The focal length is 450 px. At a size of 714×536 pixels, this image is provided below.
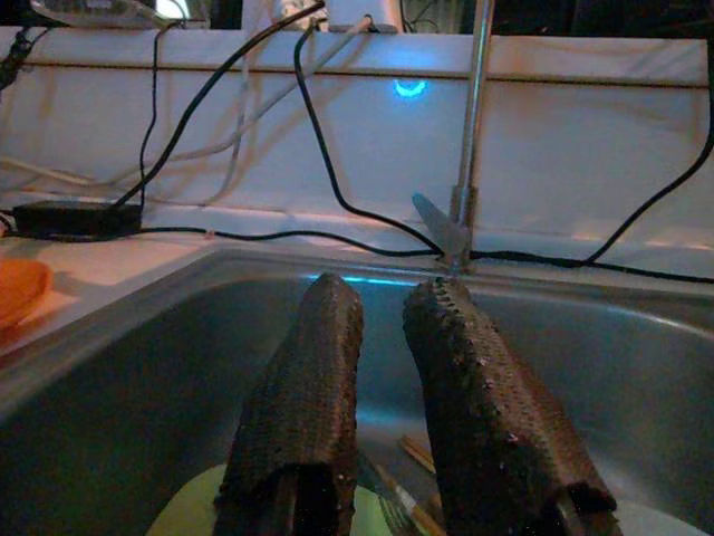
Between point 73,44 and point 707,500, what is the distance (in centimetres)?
74.9

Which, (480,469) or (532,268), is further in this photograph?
(532,268)

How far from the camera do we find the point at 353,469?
0.203 ft

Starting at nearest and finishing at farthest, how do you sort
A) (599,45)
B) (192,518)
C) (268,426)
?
(268,426), (192,518), (599,45)

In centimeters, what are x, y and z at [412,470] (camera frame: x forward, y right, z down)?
(42.7, 5.4, 20.1)

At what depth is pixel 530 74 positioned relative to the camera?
432mm

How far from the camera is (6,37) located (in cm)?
52.5

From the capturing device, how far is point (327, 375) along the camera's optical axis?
0.07 meters

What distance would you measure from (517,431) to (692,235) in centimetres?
53.5

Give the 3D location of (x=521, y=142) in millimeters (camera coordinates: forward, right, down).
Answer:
(468, 174, -125)

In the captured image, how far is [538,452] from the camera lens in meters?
0.06

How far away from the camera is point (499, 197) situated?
493mm

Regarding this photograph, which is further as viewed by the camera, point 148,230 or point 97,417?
point 148,230

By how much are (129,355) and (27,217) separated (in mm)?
343

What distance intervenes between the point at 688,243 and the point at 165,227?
0.60m

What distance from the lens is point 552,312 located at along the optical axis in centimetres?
41.6

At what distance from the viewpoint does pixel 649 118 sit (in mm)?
439

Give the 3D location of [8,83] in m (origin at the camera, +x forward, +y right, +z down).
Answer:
(0.483, -0.377, -0.193)

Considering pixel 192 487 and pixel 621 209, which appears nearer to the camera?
pixel 192 487

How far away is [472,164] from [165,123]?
0.35 metres

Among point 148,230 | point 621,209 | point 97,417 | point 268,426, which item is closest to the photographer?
point 268,426

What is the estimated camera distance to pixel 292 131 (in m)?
0.50

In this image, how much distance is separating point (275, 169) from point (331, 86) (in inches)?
4.49
